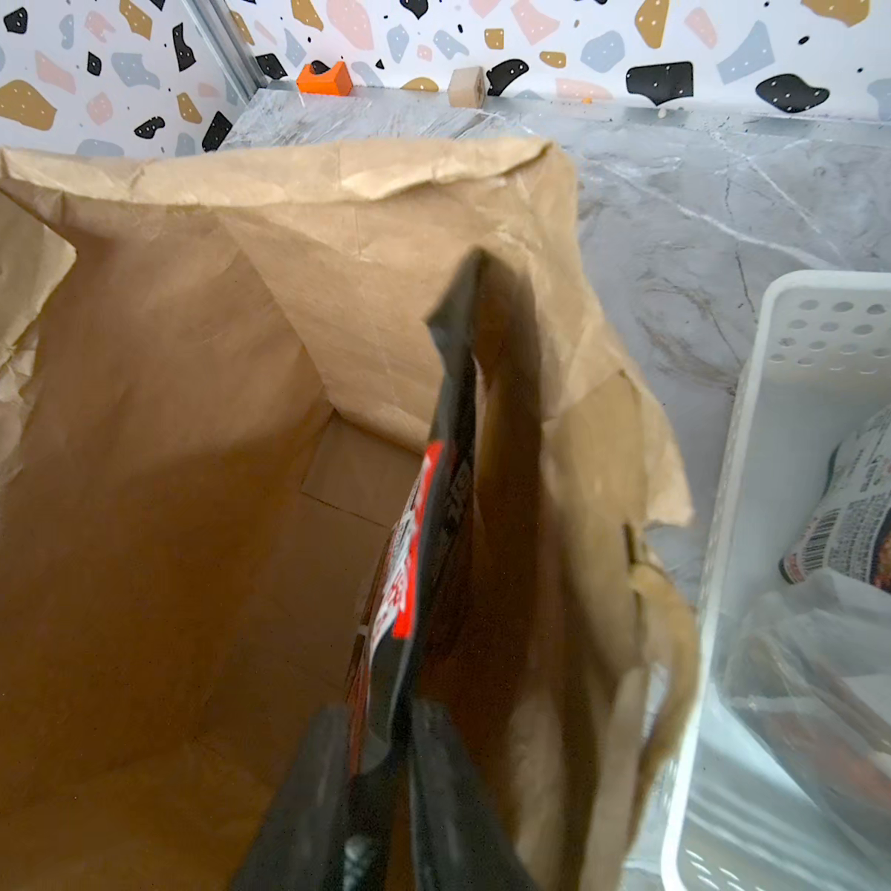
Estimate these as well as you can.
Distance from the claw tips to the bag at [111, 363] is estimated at 0.168 meters.
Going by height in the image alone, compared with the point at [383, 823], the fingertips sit higher.
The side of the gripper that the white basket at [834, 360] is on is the right.
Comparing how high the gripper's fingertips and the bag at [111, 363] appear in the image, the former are lower.
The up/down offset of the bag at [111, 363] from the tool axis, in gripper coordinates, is 0.026 meters up.
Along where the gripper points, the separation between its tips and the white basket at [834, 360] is 0.226 meters.
